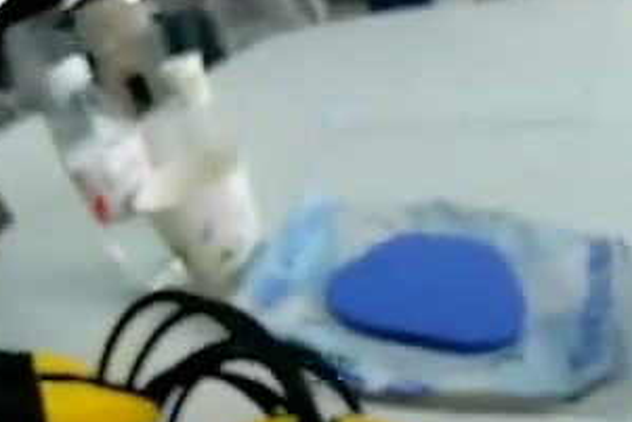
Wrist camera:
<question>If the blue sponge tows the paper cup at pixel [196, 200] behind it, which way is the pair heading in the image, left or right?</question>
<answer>right</answer>
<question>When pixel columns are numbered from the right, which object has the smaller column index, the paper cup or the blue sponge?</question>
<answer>the blue sponge</answer>
